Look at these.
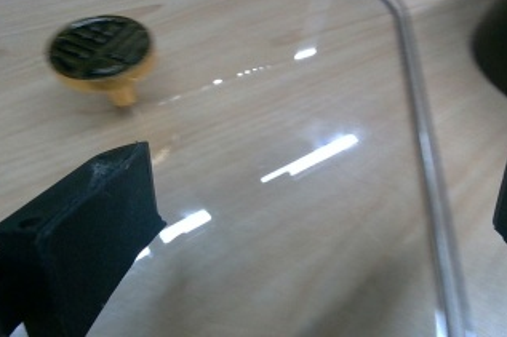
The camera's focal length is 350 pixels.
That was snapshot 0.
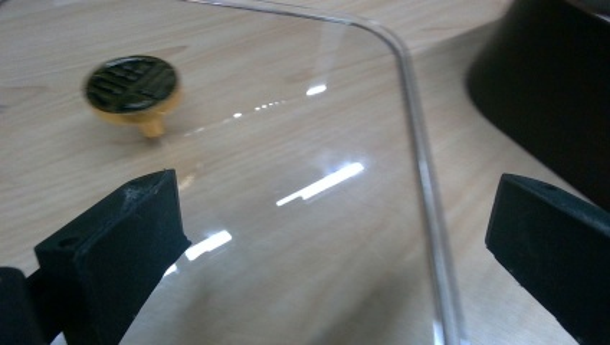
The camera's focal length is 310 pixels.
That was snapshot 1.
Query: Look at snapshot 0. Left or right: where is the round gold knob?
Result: left
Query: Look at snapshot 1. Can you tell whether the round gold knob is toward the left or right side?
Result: left
